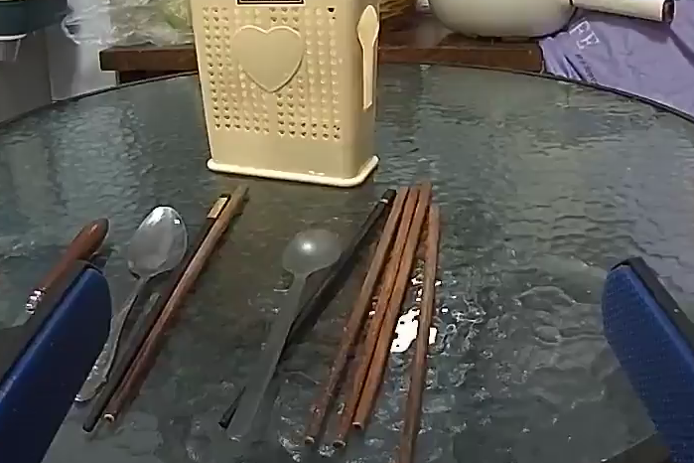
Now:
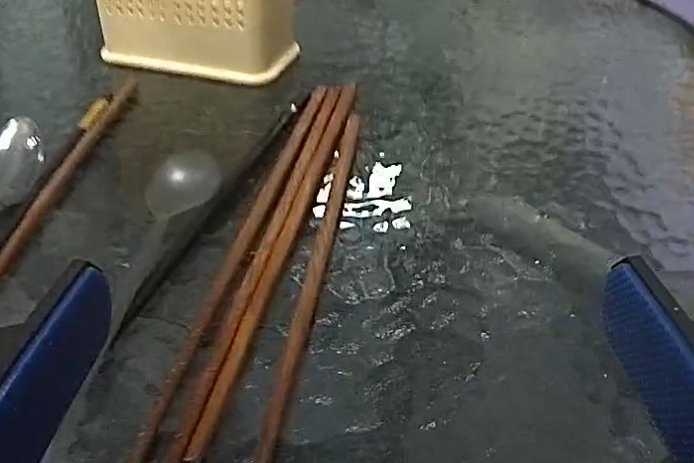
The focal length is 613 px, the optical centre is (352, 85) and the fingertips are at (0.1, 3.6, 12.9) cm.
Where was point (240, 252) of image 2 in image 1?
[365, 301]
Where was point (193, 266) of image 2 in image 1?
[327, 312]
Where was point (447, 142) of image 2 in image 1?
[508, 221]
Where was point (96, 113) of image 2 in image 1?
[221, 207]
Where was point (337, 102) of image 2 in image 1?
[418, 196]
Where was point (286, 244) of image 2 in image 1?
[400, 291]
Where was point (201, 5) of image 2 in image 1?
[302, 122]
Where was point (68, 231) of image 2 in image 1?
[214, 293]
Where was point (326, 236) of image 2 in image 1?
[428, 286]
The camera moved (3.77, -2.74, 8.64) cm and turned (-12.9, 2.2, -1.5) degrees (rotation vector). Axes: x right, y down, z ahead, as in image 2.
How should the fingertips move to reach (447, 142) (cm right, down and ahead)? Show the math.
Same point in image 1: (508, 221)
Lens distortion: too large to triangulate
Estimated depth ≈ 32.0 cm
Right of the camera = (x - centre x) * depth / focal length = (447 - 352) * 32.0 / 613 = 5.0 cm
Down from the camera = (y - centre y) * depth / focal length = (142 - 85) * 32.0 / 613 = 3.0 cm
Offset = (right, down, depth) - fingertips = (5.0, 3.0, 32.0) - (0.1, 3.6, 12.9) = (4.9, -0.6, 19.1) cm
Would the fingertips close on that exact spot? no
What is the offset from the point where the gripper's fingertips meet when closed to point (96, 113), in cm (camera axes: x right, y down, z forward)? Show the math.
Same point in image 1: (221, 207)
Lens distortion: too large to triangulate
Estimated depth ≈ 32.6 cm
Right of the camera ≈ -14.5 cm
Down from the camera ≈ 1.6 cm
Offset = (right, down, depth) - fingertips = (-14.5, 1.6, 32.6) - (0.1, 3.6, 12.9) = (-14.6, -2.0, 19.7) cm
Would the fingertips close on that exact spot? no
